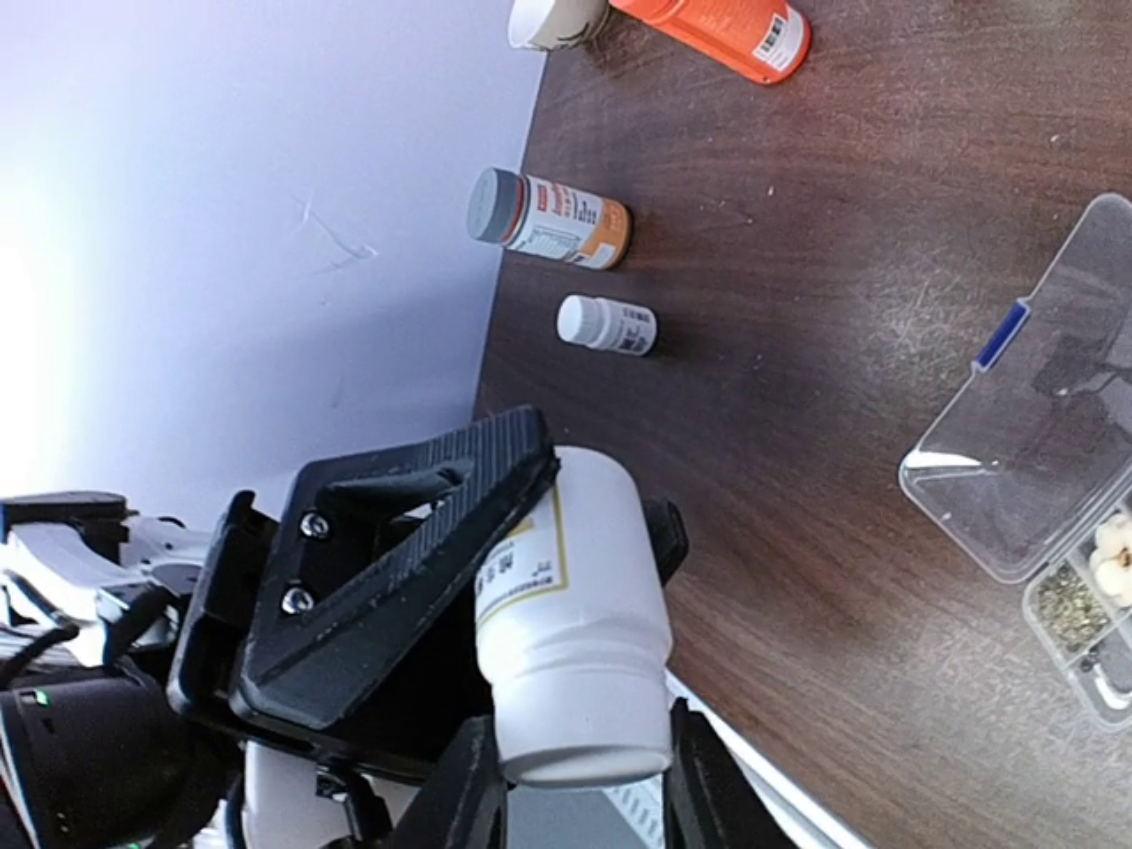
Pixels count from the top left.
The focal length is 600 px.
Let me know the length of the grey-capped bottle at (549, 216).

116 millimetres

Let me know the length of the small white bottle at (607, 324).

66 millimetres

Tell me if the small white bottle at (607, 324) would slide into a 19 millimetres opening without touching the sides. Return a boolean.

False

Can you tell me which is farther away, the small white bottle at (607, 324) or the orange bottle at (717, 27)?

The small white bottle

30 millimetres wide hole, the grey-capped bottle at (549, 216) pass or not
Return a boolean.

False

